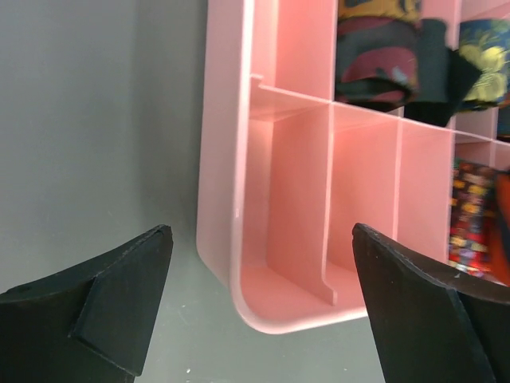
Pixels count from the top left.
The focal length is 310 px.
Determine the axial distance between the fingertips and the pink compartment tray located at (300, 165).
(a) 62.1 cm
(b) 6.6 cm
(c) 13.9 cm
(d) 29.4 cm
b
how far left or right do the fingers have to go to be in line with the pink compartment tray located at (300, 165)
(a) 2.6 cm to the right
(b) 2.6 cm to the left
a
